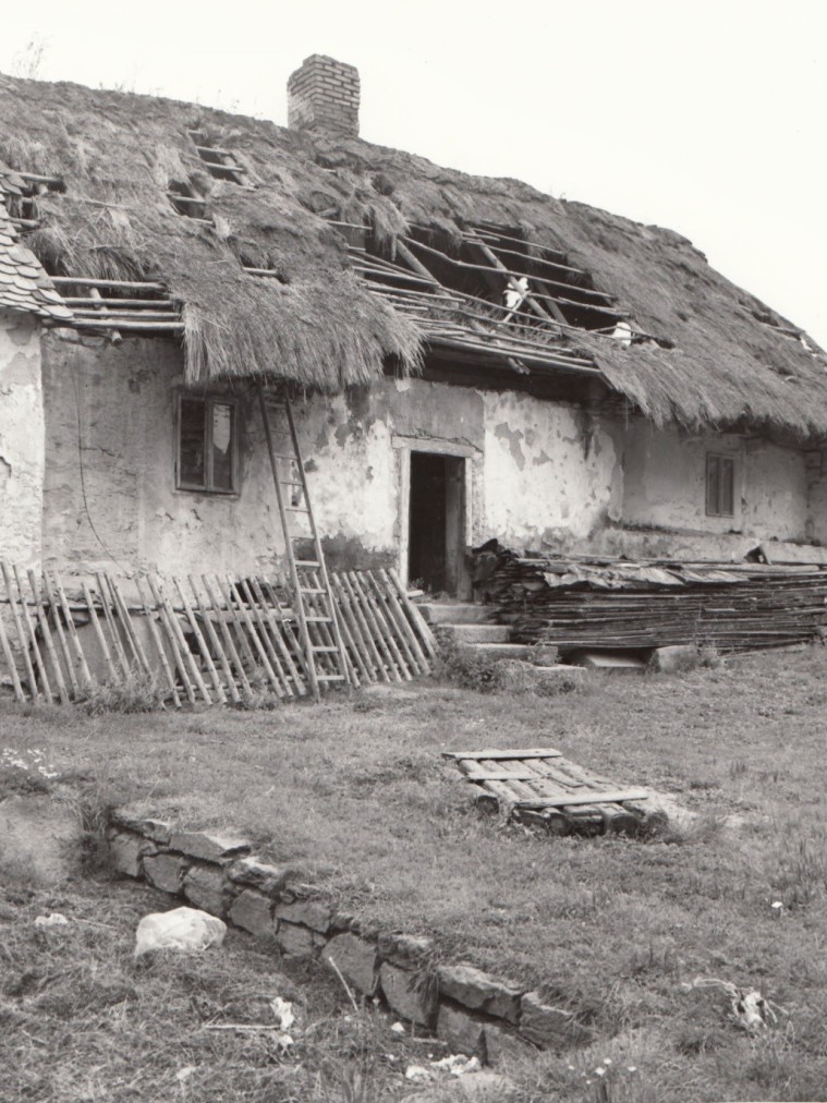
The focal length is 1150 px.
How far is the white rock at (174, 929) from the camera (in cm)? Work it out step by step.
Edge pixels: (135, 935), (227, 929)
Real span ≈ 36.6 cm
Span in the image = √((227 - 135)² + (935 - 929)²) = 92 px
Distance from the camera = focal length · real span / span in the image = 1150 · 36.6 / 92 = 457.5 cm
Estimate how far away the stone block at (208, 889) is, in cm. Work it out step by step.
Edge pixels: (209, 866), (209, 913)
Real span ≈ 20.3 cm
Span in the image = 913 - 866 = 47 px
Distance from the camera = focal length · real span / span in the image = 1150 · 20.3 / 47 = 496.7 cm
